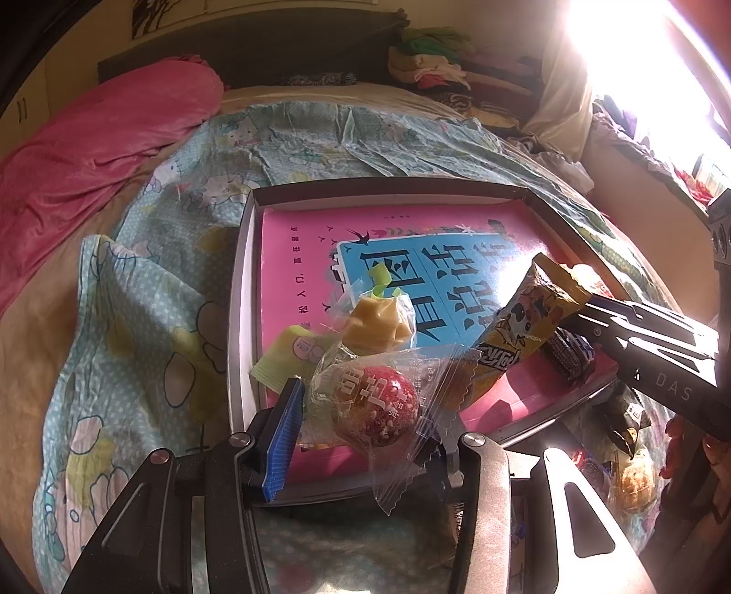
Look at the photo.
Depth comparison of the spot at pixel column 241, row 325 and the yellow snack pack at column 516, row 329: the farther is the spot at pixel column 241, row 325.
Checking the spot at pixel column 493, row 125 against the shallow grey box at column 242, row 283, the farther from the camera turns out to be the spot at pixel column 493, row 125.
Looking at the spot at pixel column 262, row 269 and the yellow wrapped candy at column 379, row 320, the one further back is the spot at pixel column 262, row 269.
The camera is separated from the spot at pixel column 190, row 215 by 9 in.
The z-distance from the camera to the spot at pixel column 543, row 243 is 10 in.
